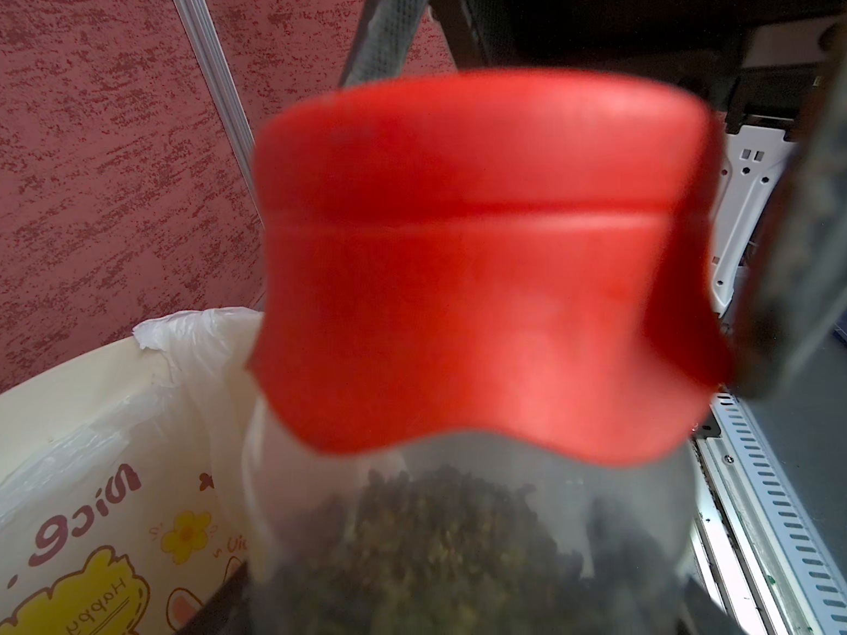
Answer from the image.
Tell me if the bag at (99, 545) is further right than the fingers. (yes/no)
No.

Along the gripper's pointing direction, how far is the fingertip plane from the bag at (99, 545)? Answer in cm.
8.3

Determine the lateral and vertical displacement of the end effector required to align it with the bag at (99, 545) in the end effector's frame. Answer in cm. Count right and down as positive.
(-22.7, 14.7)

